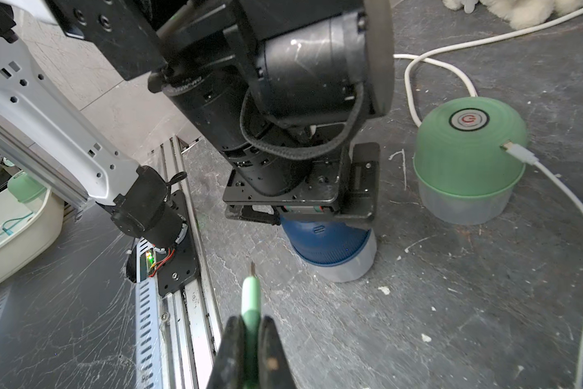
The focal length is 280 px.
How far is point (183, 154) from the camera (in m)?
0.659
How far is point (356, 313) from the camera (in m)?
0.298
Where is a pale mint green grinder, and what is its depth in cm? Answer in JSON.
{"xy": [467, 173], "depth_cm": 24.5}
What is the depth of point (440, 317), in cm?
26.5
